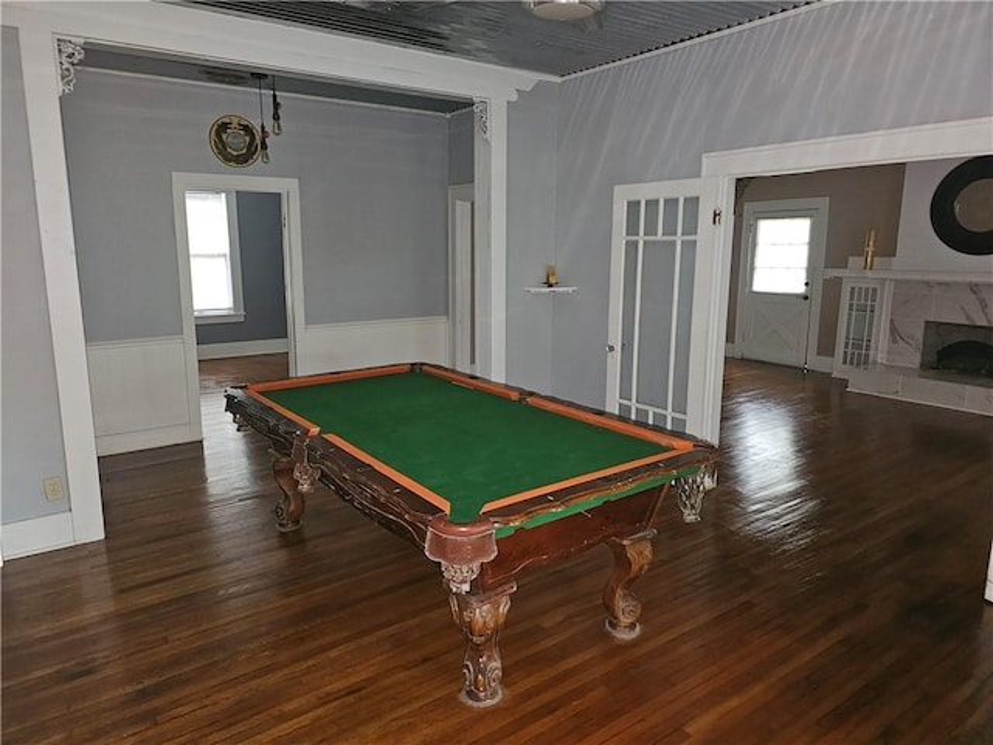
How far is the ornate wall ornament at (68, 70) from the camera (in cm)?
310.5
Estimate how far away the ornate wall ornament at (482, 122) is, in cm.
454.7
